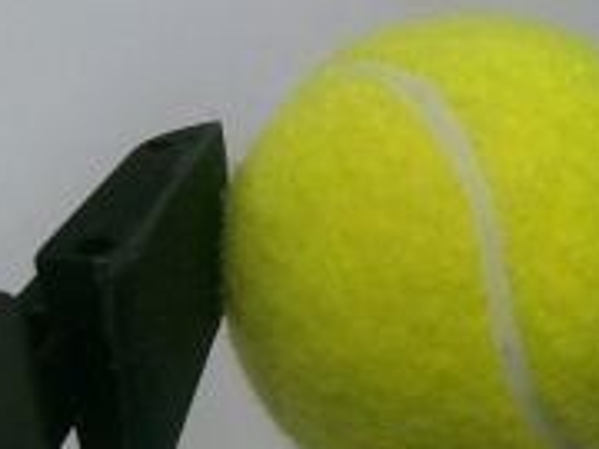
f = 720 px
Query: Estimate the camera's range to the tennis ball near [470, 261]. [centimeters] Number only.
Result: 6.2
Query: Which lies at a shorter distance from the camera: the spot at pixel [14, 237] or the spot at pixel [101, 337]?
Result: spot at pixel [101, 337]
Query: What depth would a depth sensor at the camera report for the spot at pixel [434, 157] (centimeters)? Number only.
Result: 6.4
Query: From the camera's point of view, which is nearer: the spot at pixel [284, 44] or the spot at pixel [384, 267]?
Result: spot at pixel [384, 267]
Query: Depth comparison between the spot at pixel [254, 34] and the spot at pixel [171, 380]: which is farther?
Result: spot at pixel [254, 34]
